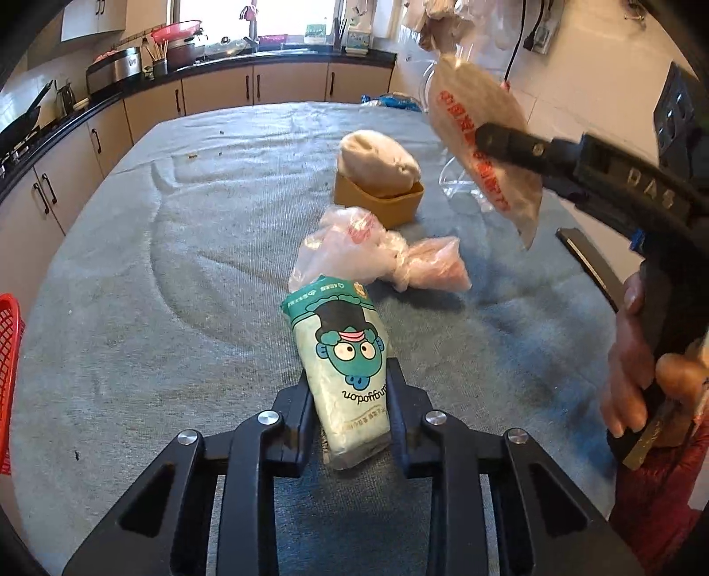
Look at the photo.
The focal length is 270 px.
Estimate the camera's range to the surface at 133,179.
Approximately 9.1 in
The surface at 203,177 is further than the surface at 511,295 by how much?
Approximately 1.8 in
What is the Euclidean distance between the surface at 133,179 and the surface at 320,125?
Approximately 11.0 in
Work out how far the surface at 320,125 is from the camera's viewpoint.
Approximately 14.0 in
